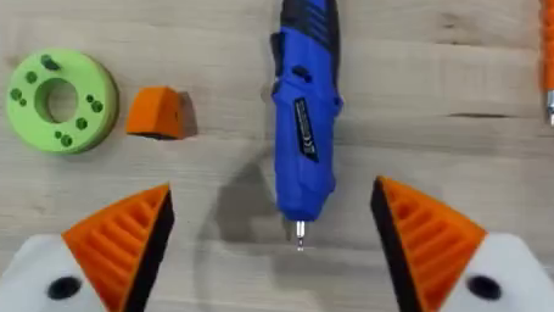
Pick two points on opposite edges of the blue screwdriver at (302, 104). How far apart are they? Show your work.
True size: about 5.5 cm
Endpoints: (274, 105), (341, 104)
Apparent size = sqrt((341 - 274)^2 + (105 - 104)^2) = 67 px
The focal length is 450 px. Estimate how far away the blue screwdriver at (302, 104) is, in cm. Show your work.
Distance = focal length * true size / apparent size = 450 * 5.5 / 67 = 36.9 cm
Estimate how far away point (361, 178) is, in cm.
38.2
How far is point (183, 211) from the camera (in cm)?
38.8
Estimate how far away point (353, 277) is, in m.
0.384
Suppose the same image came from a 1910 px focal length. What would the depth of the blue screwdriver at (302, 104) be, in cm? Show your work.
Distance = focal length * true size / apparent size = 1910 * 5.5 / 67 = 156.8 cm
